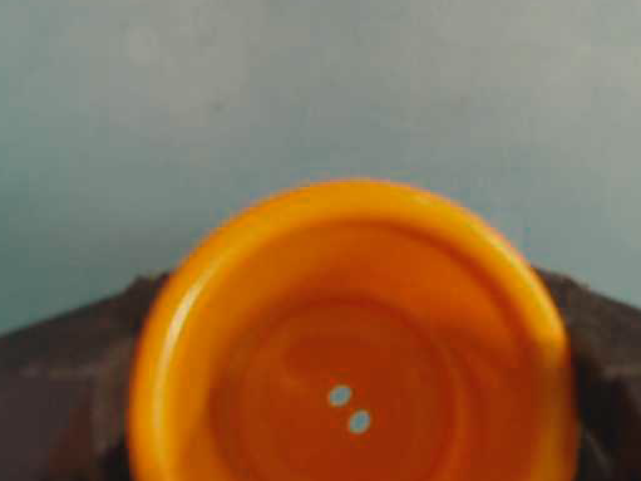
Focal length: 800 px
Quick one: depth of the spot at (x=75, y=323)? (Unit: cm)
Around 10.6 cm.
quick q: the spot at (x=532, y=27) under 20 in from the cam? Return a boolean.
True
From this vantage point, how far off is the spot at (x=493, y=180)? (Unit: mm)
Around 260 mm.
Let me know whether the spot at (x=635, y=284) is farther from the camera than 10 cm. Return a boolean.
True
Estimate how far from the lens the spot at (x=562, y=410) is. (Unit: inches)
Around 4.2 in.
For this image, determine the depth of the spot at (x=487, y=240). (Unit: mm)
Around 115 mm.
